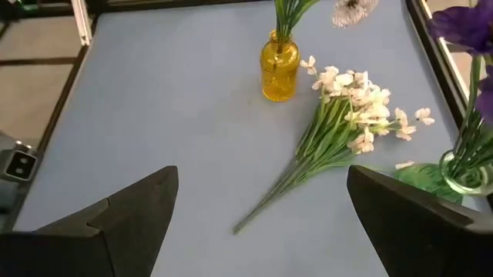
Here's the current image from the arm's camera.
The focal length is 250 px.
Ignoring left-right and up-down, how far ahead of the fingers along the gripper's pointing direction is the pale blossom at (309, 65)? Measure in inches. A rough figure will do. ~14 in
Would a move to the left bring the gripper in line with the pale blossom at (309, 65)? no
